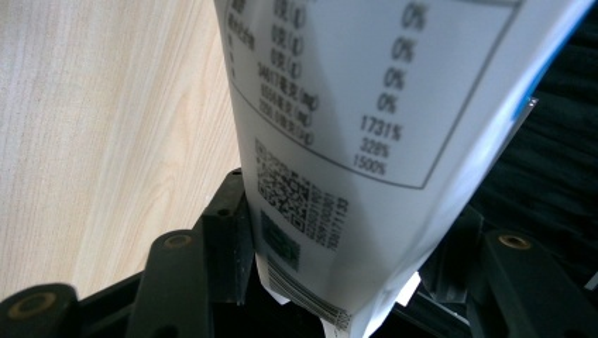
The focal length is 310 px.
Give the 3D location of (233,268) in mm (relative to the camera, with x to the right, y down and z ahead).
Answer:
(-16, 25, 76)

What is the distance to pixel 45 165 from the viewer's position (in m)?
0.16

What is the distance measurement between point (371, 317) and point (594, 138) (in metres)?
2.52

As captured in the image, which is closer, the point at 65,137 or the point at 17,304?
the point at 17,304

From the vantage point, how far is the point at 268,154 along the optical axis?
6.3 cm

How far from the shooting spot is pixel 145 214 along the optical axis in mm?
251

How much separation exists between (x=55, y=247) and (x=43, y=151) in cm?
7.1

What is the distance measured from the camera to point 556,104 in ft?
6.12

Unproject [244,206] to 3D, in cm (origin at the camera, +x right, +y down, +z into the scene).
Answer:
(-1.4, 1.0, 8.3)

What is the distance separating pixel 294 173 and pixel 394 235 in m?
0.02

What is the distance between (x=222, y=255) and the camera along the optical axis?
0.07 metres

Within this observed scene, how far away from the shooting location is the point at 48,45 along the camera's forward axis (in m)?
0.14

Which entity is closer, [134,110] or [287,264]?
[287,264]

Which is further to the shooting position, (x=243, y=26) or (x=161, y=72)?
(x=161, y=72)

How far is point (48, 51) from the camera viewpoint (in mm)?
137

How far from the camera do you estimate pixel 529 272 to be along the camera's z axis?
0.06m

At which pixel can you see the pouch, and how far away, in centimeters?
(367, 106), 4.6 centimeters

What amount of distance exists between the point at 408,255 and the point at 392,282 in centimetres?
1.1
